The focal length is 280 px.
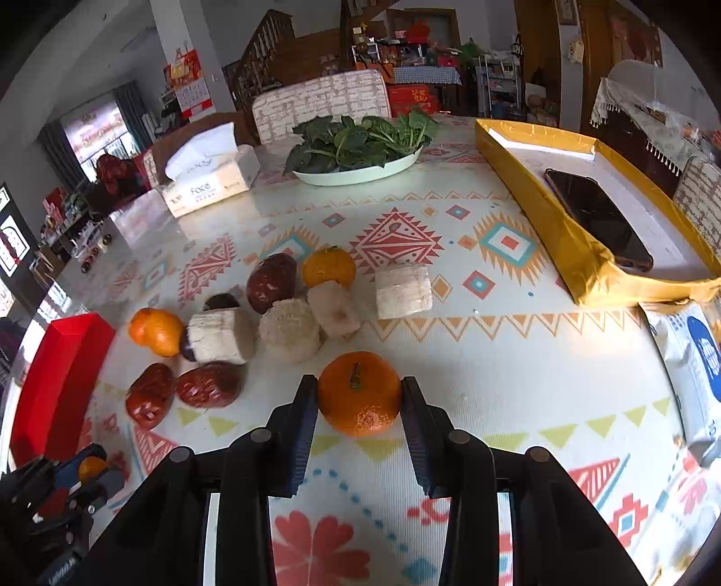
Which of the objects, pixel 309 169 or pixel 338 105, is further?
pixel 338 105

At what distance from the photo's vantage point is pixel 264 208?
0.975 feet

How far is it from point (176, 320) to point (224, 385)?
7.5 cm

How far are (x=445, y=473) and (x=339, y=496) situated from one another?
66mm

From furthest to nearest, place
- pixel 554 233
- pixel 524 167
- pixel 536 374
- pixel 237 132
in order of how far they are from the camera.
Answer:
pixel 237 132 > pixel 524 167 > pixel 554 233 > pixel 536 374

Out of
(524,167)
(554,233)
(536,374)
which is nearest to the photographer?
(536,374)

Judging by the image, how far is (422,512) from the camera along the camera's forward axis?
0.314 feet

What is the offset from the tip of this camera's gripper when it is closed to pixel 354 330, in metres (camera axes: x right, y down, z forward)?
(-0.002, -0.026, 0.022)

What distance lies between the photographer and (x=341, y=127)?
0.276m

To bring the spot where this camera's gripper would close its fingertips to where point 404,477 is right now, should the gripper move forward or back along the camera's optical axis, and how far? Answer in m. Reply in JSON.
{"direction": "back", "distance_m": 0.021}

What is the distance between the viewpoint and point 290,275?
18.0cm

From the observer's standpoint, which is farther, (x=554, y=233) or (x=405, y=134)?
(x=405, y=134)

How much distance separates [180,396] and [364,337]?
0.116 metres

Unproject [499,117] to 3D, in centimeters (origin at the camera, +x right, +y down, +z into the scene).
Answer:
(179.8, -242.6, 248.1)

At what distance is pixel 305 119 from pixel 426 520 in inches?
35.43

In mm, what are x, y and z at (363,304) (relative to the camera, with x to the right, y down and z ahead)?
(5, -4, 176)

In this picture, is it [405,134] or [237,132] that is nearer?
[405,134]

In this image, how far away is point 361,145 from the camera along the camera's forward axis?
247mm

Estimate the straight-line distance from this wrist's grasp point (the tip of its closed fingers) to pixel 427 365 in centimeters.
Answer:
4.0

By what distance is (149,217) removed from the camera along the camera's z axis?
42.6 centimetres

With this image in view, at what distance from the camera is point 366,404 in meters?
0.105

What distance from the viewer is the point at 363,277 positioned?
0.627 ft

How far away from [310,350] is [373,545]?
10.7 cm

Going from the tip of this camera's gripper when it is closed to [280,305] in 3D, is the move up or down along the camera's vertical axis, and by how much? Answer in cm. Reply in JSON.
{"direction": "up", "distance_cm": 4.0}

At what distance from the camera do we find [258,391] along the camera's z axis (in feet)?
0.493

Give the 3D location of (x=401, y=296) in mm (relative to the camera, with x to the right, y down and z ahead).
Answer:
(24, -8, 146)

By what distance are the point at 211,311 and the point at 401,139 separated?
0.271 metres
